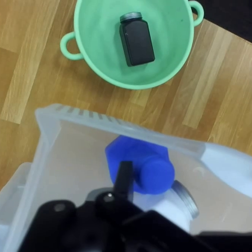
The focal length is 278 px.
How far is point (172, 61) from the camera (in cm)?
40.9
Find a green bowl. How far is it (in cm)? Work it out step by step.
Location: (97, 41)
Edges: (59, 44), (192, 44)
Size in pixels = 192 − 59 = 133 px
Real size ≈ 17.3 cm
Depth = focal length × real size / size in pixels = 278 × 17.3 / 133 = 36.2 cm
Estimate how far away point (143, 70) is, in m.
0.42
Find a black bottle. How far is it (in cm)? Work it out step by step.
Location: (137, 41)
Edges: (121, 41), (150, 35)
Size in pixels = √((150 − 121)² + (41 − 35)²) = 30 px
Real size ≈ 4.0 cm
Depth = focal length × real size / size in pixels = 278 × 4.0 / 30 = 37.1 cm
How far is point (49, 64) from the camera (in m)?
0.39
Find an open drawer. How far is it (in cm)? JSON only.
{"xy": [78, 161], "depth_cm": 20.1}
